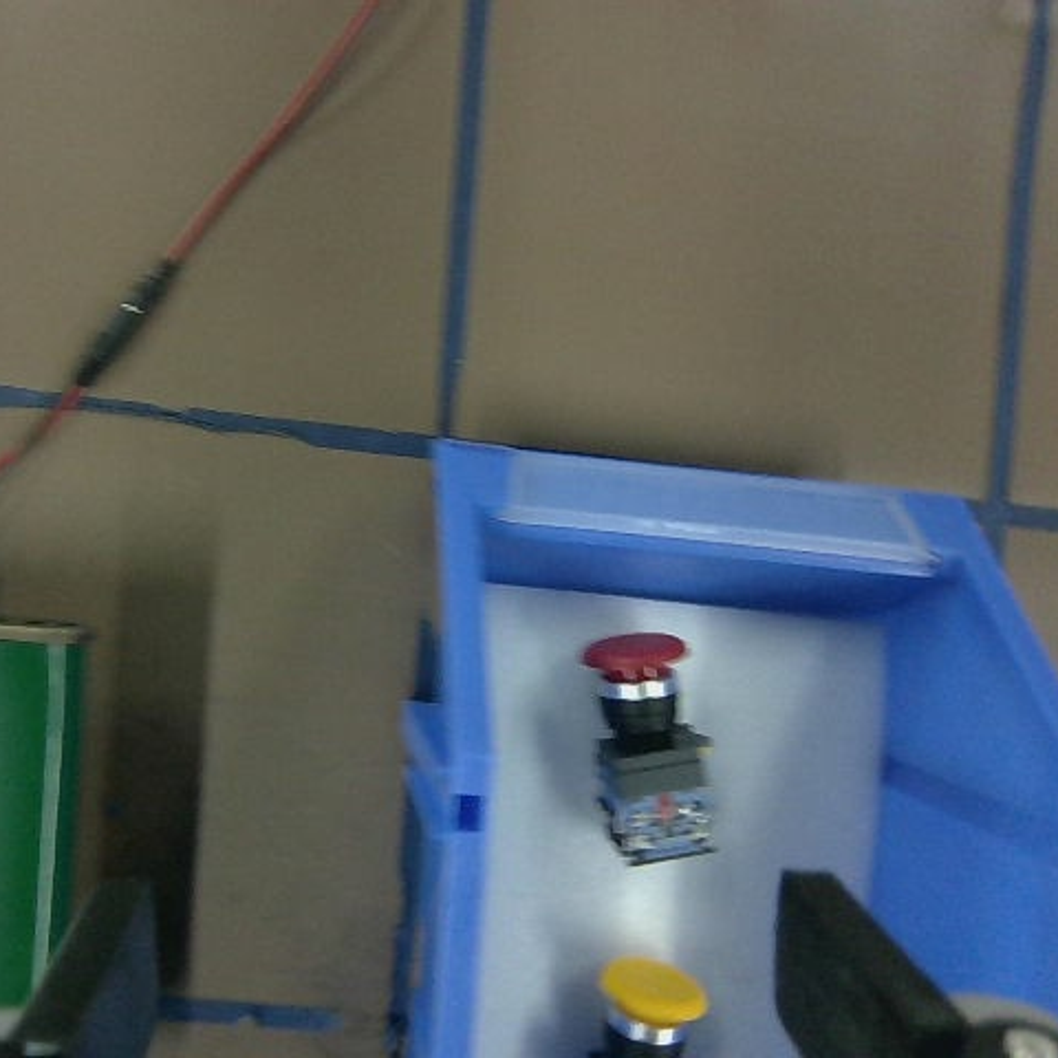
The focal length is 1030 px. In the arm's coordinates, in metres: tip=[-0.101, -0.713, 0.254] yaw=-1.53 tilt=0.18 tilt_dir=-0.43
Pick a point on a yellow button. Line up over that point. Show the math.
Yellow button: at (651, 990)
Spot straight below the gripper: (363, 704)
Error right in the image ≈ 0.102 m
Error up in the image ≈ -0.104 m
Image right, in the arm's axes = (cos(yaw), sin(yaw)) = (cos(-1.53), sin(-1.53)) = (0.041, -0.999)
Image up, in the arm's axes = (-sin(yaw), cos(yaw)) = (0.999, 0.041)
Move = error right × image right + error up × image up = 0.102 × (0.041, -0.999) + (-0.104) × (0.999, 0.041) = (-0.100, -0.106) m
Target = tip + move = (-0.101, -0.713) + (-0.100, -0.106) = (-0.201, -0.819) m
Length of the move = √((-0.100)² + (-0.106)²) = 0.146 m
Lined up already (within 0.02 m)? 0.146 ≥ 0.02, so no
